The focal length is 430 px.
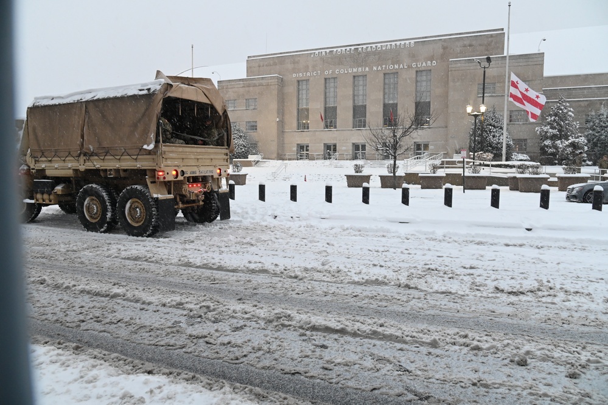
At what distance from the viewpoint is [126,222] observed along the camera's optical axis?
9.82m

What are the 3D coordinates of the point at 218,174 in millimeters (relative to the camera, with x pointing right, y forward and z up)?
(-2243, 11273, 737)

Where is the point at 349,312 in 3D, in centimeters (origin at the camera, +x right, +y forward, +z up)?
(53, 493, -126)

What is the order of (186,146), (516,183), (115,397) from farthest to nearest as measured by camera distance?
(516,183), (186,146), (115,397)

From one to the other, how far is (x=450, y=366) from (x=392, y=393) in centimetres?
72

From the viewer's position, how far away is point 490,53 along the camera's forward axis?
52.2 meters

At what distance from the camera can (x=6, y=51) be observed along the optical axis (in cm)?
381

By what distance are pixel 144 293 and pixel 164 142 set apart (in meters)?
5.29

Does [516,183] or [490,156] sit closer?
[516,183]

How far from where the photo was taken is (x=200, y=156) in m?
10.5

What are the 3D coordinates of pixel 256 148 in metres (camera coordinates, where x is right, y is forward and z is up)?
(-6.85, 61.84, 7.82)

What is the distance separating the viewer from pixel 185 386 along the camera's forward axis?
332cm

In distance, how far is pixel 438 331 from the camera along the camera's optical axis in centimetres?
439

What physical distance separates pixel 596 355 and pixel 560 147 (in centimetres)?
4733

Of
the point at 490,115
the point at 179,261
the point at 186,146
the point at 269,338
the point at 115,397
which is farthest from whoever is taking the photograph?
the point at 490,115

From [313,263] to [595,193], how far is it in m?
9.71

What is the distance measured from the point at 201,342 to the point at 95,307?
1.79m

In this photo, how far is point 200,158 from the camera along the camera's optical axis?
34.5 feet

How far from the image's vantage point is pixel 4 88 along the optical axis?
358cm

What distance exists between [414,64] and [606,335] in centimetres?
5566

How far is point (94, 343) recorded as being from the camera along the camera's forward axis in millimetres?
4125

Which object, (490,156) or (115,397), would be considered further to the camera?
(490,156)

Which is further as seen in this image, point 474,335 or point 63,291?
point 63,291
